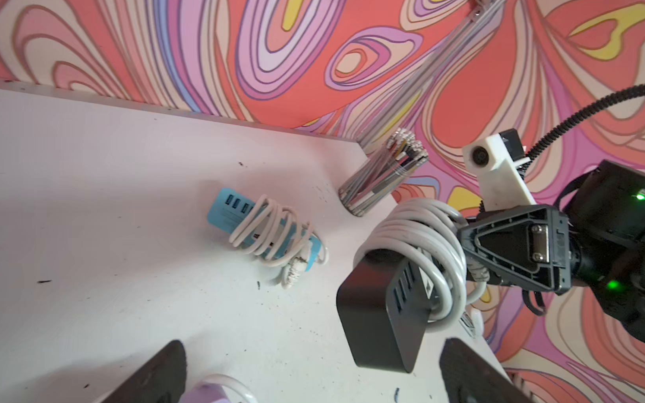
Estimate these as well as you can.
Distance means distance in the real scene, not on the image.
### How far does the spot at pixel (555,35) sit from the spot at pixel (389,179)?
478 mm

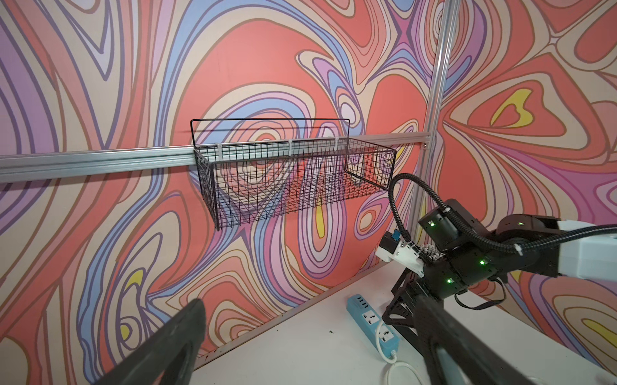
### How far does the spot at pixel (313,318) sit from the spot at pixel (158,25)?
697 mm

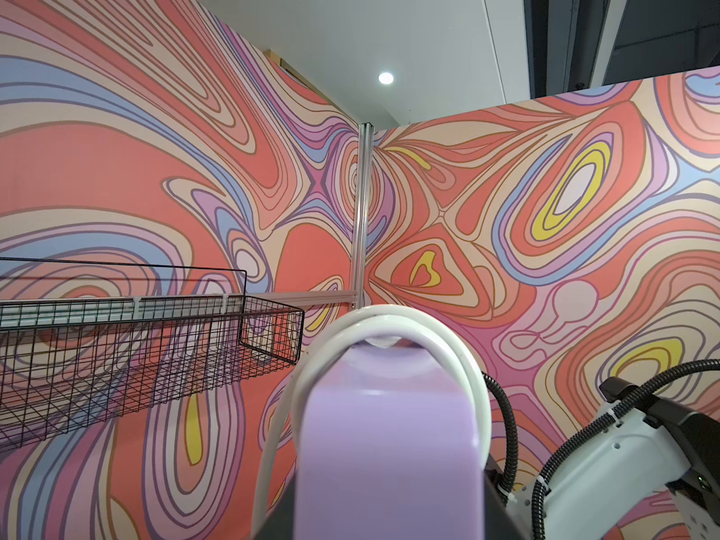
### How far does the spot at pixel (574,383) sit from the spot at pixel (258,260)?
748 mm

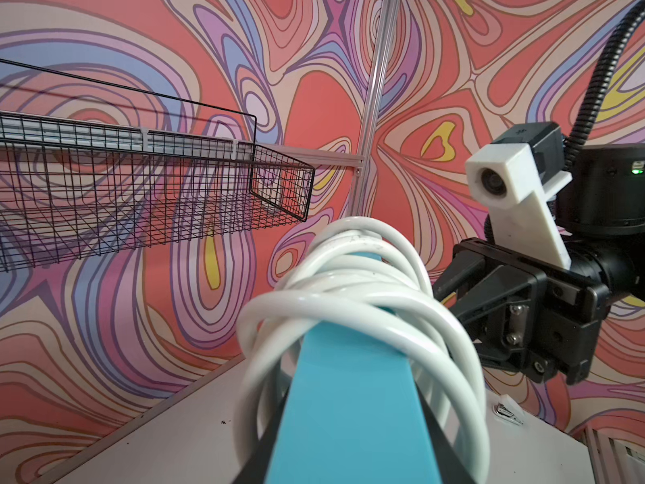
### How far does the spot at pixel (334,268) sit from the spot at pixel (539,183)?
139 mm

